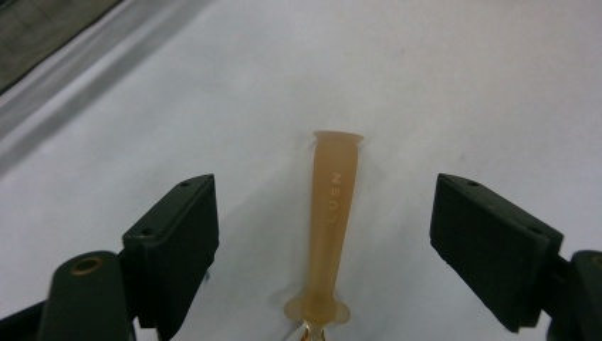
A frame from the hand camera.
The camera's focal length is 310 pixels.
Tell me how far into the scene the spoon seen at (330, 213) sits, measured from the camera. Looks like 12.8 centimetres.
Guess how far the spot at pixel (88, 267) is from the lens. Roughly 6.3 centimetres.
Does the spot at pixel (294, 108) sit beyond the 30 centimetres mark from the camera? No.
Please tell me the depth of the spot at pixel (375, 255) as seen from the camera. I'd estimate 13.8 centimetres.
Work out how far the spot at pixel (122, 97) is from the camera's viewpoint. Roughly 13.5 centimetres.
